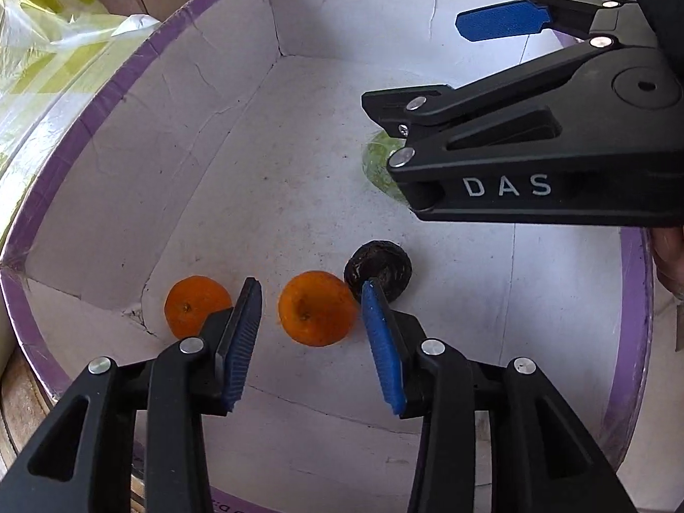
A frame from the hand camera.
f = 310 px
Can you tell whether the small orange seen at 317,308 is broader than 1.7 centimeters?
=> Yes.
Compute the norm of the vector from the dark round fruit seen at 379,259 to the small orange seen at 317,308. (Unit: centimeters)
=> About 4.4 centimeters.
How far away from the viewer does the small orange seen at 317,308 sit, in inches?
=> About 6.0 inches.
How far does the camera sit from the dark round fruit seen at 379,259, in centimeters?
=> About 16.8 centimeters.
